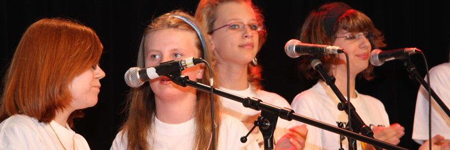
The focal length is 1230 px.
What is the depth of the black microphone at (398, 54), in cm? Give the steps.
Opposite edges: (369, 55), (421, 52)
Actual span parallel to the image plane ≈ 24.3 cm
Apparent span = √((421 − 369)² + (55 − 52)²) = 52 px
Distance from the camera = focal length × actual span / apparent span = 1230 × 24.3 / 52 = 574.8 cm
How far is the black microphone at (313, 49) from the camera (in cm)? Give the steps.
Opposite edges: (286, 54), (343, 49)
Actual span parallel to the image plane ≈ 24.8 cm
Apparent span = √((343 − 286)² + (54 − 49)²) = 57 px
Distance from the camera = focal length × actual span / apparent span = 1230 × 24.8 / 57 = 535.2 cm
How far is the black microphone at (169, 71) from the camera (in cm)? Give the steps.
Opposite edges: (124, 75), (204, 61)
Actual span parallel to the image plane ≈ 29.8 cm
Apparent span = √((204 − 124)² + (75 − 61)²) = 81 px
Distance from the camera = focal length × actual span / apparent span = 1230 × 29.8 / 81 = 452.5 cm
